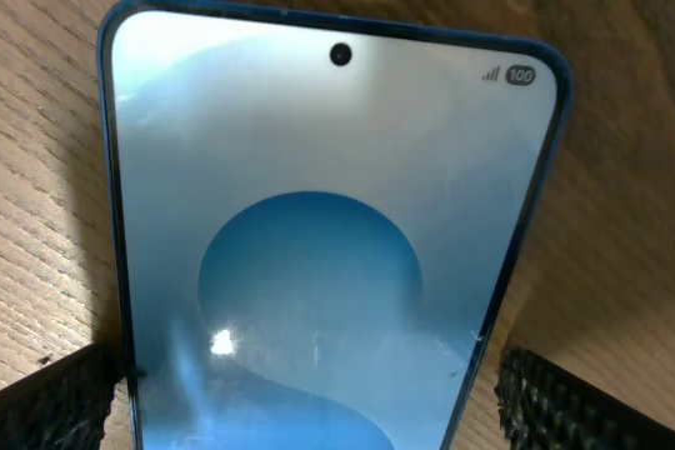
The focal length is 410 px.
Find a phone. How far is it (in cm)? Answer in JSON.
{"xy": [330, 141], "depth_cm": 7.4}
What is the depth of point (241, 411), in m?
0.10
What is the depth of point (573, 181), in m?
0.08
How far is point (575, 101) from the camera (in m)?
0.07
